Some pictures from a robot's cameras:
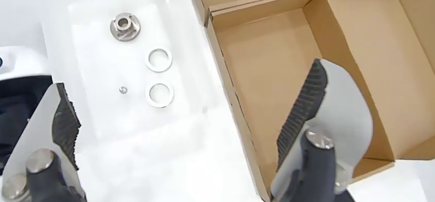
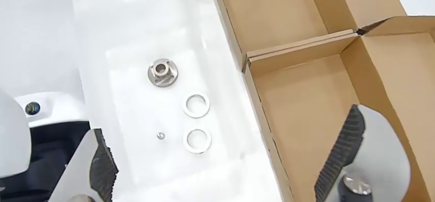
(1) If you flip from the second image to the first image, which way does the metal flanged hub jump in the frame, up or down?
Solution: up
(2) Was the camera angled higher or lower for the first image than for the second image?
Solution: lower
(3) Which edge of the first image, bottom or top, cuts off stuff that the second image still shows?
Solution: top
